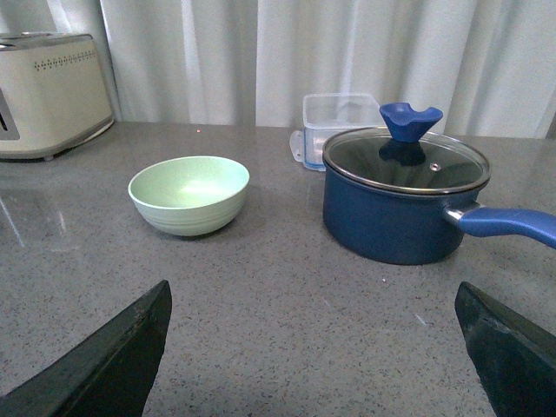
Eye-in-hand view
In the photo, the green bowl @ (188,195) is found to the left of the gripper.
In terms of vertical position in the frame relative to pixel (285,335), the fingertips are further up.
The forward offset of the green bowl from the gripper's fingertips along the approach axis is 31.8 cm.
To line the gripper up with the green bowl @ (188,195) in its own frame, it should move 12.3 cm left and 13.2 cm down.
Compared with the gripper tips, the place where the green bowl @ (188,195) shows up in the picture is higher.
